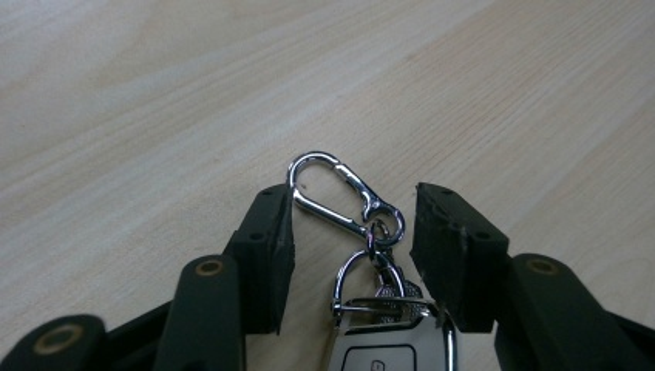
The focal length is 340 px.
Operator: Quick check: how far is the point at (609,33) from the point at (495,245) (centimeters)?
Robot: about 16.5 cm
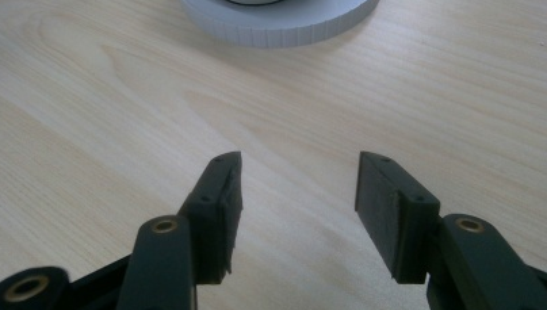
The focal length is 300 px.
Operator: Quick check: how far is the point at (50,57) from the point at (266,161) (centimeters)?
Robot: about 18.4 cm
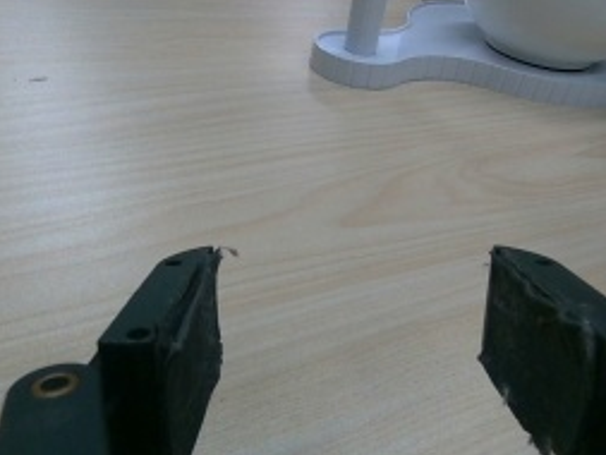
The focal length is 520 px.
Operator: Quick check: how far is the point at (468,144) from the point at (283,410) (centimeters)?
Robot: about 18.8 cm
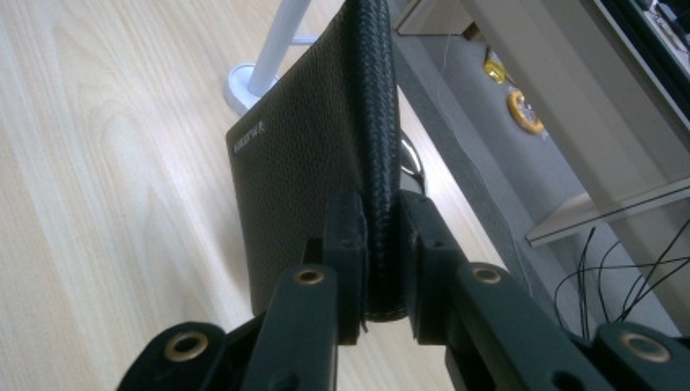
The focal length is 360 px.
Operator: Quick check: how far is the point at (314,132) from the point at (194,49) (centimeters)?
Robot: about 28.7 cm
